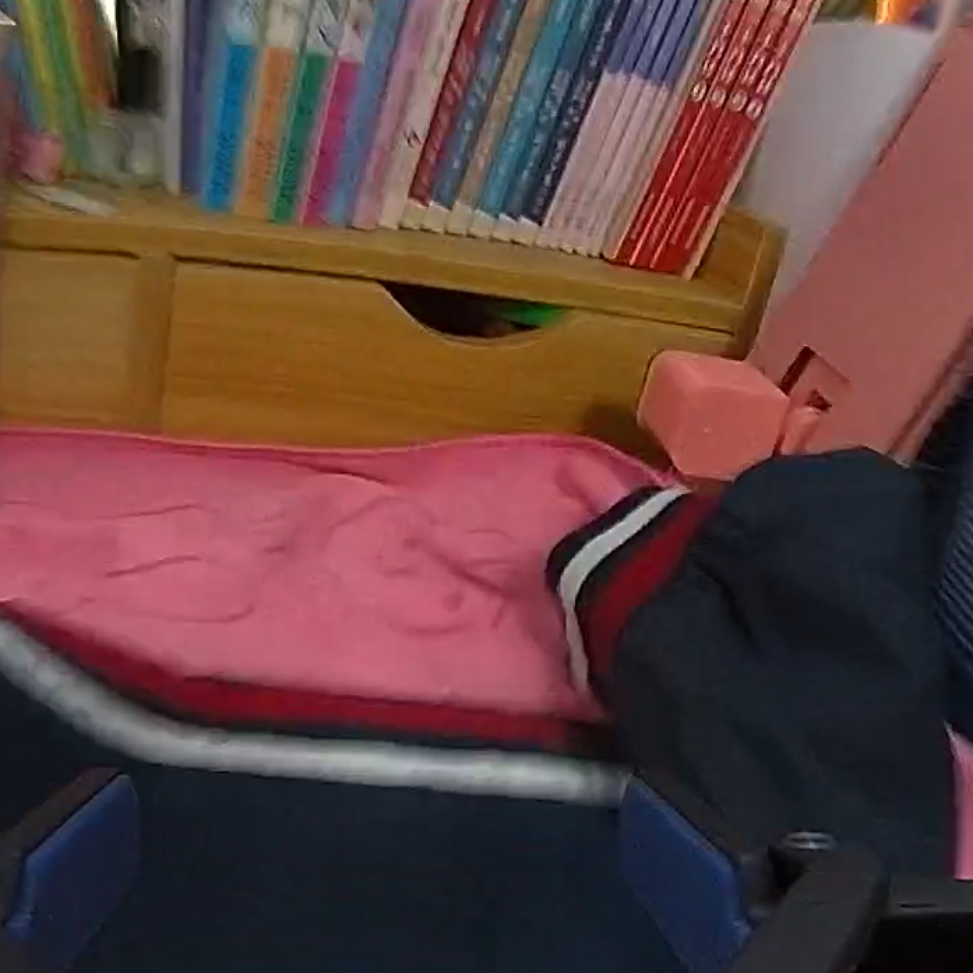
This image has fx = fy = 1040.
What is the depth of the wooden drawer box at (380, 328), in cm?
38.3
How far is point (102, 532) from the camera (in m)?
0.312
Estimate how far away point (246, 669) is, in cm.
27.0
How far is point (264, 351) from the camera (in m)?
0.362
